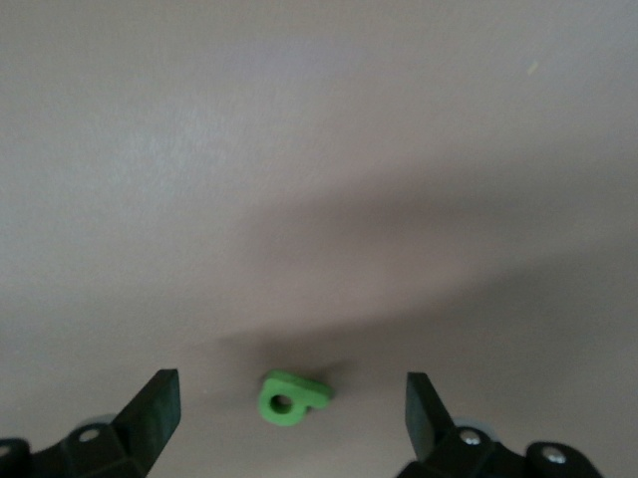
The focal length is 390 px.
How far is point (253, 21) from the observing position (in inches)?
6.71

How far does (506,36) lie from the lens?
168 millimetres

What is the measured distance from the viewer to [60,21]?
0.569 ft

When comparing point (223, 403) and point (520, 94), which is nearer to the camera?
point (520, 94)

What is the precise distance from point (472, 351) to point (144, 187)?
7.06 inches

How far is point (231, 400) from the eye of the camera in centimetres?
20.1

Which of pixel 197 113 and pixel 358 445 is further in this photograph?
pixel 358 445

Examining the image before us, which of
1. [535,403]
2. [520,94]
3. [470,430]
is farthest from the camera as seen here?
[535,403]

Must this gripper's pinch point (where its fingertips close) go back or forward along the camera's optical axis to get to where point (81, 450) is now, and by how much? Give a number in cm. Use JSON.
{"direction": "back", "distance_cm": 6.4}

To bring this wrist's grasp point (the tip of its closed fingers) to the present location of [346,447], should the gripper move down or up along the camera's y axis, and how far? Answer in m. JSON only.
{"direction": "down", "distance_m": 0.050}

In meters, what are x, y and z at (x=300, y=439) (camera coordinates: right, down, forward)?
(-0.011, 0.105, 0.203)

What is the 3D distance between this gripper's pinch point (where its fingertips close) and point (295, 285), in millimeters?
46

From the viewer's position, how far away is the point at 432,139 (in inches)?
6.92

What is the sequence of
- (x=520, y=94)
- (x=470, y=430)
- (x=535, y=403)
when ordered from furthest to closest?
(x=535, y=403) > (x=520, y=94) > (x=470, y=430)

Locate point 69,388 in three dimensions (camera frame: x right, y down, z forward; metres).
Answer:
(-0.134, 0.079, 0.203)

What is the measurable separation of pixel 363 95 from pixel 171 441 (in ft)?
0.67

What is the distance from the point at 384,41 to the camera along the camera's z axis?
0.557ft

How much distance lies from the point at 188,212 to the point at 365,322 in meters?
0.10

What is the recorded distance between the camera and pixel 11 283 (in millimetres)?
195

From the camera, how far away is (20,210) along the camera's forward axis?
188 mm

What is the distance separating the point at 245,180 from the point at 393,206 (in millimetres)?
70

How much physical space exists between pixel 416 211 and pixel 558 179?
67mm

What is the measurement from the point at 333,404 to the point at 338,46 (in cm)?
17.4

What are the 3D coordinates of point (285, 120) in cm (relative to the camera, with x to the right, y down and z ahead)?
(-1.6, -5.5, 17.7)

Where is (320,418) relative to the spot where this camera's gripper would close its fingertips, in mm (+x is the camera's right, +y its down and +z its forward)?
(10, 33, 37)

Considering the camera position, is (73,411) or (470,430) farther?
(73,411)

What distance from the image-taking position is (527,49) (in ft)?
0.55
